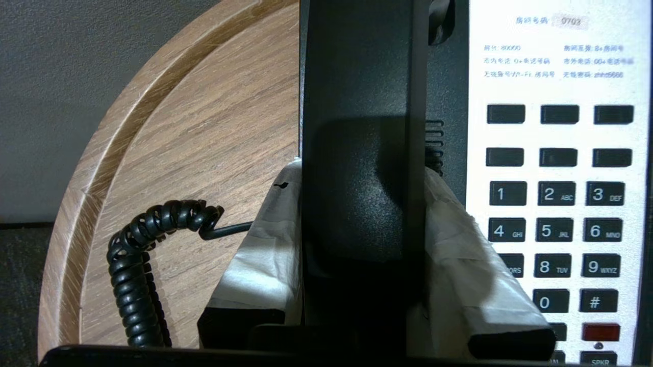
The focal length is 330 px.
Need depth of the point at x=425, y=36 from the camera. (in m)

0.089 meters

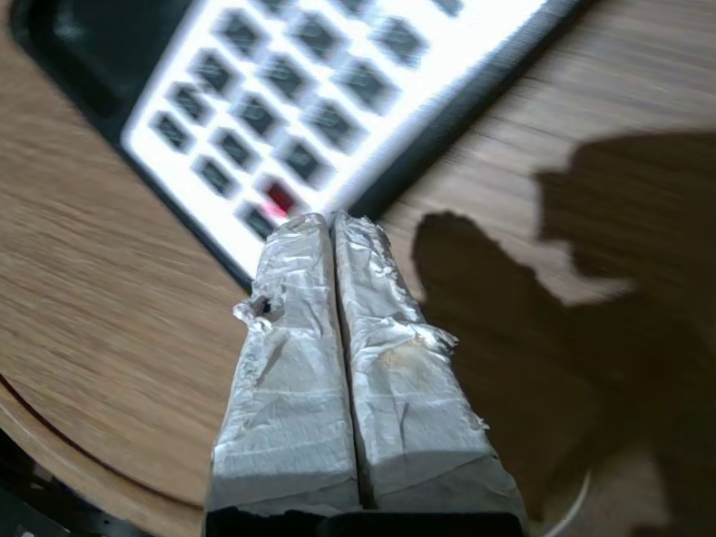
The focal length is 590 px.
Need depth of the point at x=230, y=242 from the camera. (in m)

0.195 meters

